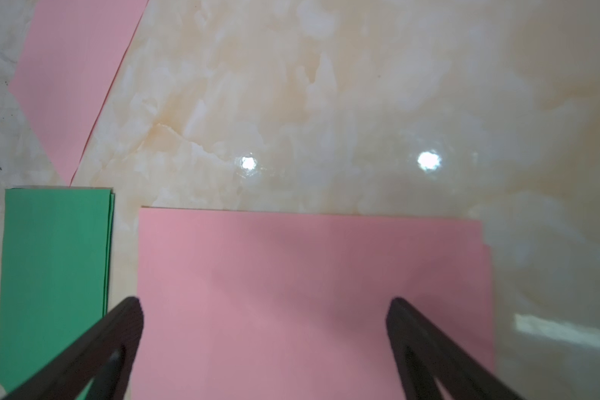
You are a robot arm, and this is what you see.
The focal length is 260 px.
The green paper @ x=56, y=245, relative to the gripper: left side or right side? That's left.
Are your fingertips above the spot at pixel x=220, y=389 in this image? Yes.
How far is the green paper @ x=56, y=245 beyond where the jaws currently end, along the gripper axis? Close to 0.111m.
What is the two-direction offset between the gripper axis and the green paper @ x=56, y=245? The gripper should go 0.186m to the left and 0.069m down.
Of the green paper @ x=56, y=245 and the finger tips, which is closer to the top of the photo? The green paper @ x=56, y=245 is closer to the top edge than the finger tips.
